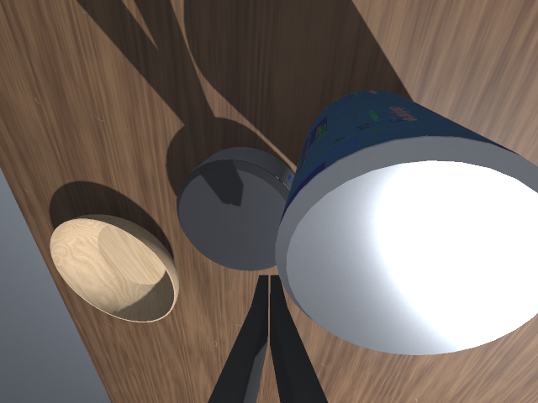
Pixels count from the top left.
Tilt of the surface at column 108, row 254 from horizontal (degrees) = 0
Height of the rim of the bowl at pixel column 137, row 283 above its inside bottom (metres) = 0.03
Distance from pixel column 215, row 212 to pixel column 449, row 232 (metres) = 0.13
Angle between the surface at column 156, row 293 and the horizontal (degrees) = 39
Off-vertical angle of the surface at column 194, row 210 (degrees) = 90
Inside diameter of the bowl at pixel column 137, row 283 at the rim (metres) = 0.11
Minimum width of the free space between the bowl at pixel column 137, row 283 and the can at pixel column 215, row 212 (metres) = 0.04
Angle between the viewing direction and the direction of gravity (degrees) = 31
